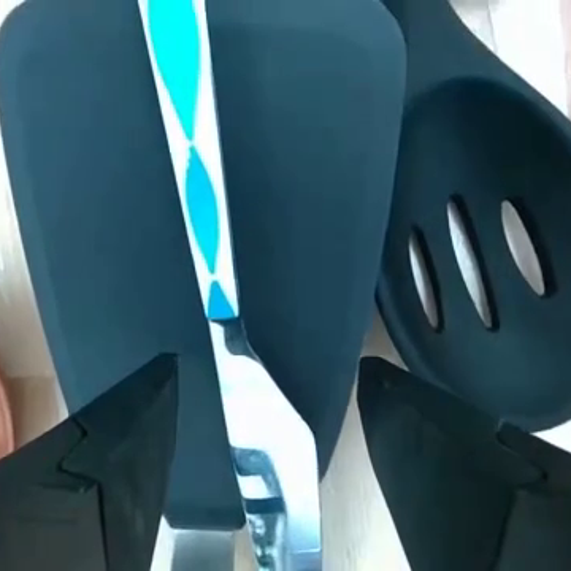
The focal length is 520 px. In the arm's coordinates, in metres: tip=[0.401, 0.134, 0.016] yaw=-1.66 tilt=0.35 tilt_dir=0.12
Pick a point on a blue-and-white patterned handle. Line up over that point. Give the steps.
Blue-and-white patterned handle: pixel (197, 149)
Going straight down, the gripper lands at: (271, 374)
Offset right in the picture ~ -0.014 m
Offset up in the picture ~ 0.043 m
Picture right, in the arm's axes = (cos(yaw), sin(yaw)) = (cos(-1.66), sin(-1.66)) = (-0.089, -0.996)
Picture up, in the arm's axes = (-sin(yaw), cos(yaw)) = (0.996, -0.089)
Move = offset right * picture right + offset up * picture up = -0.014 * (-0.089, -0.996) + 0.043 * (0.996, -0.089) = (0.044, 0.010) m
Target = tip + move = (0.401, 0.134) + (0.044, 0.010) = (0.445, 0.144) m
Length of the move = sqrt(0.044**2 + 0.010**2) = 0.045 m
Lined up before the move (within 0.02 m)? 0.045 >= 0.02, so no
